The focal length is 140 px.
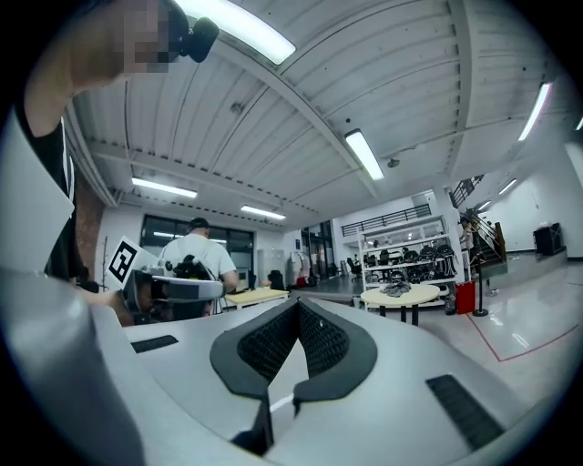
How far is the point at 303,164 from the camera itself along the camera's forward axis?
2213 mm

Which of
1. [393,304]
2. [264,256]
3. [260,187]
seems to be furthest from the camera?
[264,256]

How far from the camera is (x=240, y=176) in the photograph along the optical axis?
7.721ft

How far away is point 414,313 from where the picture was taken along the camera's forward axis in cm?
112.7

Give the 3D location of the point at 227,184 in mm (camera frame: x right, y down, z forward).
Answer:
(-1340, -892, 2349)

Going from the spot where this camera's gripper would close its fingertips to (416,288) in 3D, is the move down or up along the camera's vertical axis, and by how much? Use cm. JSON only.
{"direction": "down", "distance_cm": 67.6}

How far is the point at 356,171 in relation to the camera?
84.78 inches

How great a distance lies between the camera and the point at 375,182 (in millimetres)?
2823

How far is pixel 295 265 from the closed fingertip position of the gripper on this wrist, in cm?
556.5

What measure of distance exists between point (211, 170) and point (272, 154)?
1.15 m

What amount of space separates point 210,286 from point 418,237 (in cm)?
931.7

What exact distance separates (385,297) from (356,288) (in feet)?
10.24

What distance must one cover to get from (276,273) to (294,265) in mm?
1296

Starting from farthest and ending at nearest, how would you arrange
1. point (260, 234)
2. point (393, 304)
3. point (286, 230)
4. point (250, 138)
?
point (286, 230) > point (260, 234) > point (250, 138) > point (393, 304)

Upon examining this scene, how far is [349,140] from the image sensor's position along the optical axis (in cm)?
134.8

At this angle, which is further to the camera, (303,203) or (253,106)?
(303,203)

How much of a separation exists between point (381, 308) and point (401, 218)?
24.834 feet

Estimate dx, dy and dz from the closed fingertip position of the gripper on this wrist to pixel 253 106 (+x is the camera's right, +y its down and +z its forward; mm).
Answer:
(-489, -1437, 1068)

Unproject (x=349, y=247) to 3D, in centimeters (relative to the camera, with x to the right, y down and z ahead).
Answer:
(340.7, 104.7, 886.4)

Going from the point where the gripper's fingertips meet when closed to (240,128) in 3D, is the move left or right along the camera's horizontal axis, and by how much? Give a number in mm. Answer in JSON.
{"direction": "left", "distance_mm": 719}

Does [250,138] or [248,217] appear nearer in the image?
[250,138]

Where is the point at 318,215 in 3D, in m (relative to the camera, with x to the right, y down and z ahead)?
(0.665, -0.542, 4.524)

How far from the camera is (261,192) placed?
2930mm

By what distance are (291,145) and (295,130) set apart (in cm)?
25.4

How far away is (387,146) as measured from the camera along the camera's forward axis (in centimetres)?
178.5

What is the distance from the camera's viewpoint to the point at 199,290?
15.7cm

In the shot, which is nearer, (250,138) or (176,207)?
(250,138)
